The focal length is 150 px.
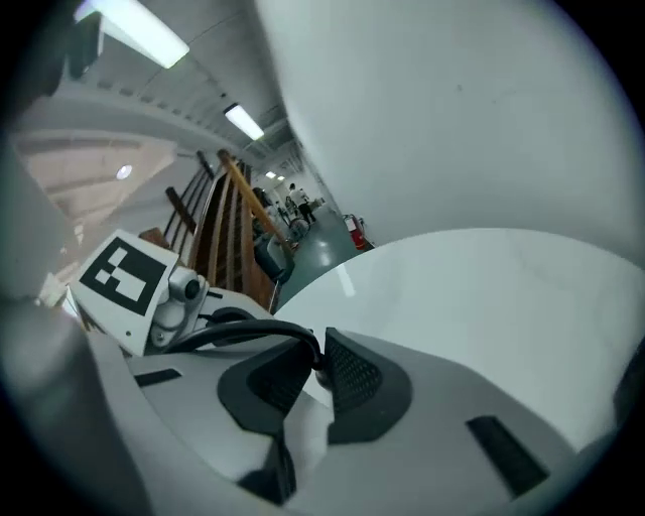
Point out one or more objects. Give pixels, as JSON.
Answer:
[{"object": "black cord", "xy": [237, 332]}]

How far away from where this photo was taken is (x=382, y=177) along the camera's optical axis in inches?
23.68

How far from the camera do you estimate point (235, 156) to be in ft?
7.907

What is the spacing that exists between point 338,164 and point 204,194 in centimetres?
362.6

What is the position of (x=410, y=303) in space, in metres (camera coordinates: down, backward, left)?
(0.057, -0.161, -0.104)

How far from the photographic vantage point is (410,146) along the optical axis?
1.076ft

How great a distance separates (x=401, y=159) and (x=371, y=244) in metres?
1.220

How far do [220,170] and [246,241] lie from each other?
3.942ft

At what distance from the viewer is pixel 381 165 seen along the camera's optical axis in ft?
1.803

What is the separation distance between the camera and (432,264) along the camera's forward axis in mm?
183

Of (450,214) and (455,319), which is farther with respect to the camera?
(450,214)

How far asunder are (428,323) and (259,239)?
215.4cm

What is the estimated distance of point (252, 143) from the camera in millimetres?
2425

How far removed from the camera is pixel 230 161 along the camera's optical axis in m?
1.952

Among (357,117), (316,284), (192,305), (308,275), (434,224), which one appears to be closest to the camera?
(192,305)

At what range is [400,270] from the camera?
0.211 m

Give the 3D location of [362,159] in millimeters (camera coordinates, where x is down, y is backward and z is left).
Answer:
(-491, -686, -203)

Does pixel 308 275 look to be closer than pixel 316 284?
No
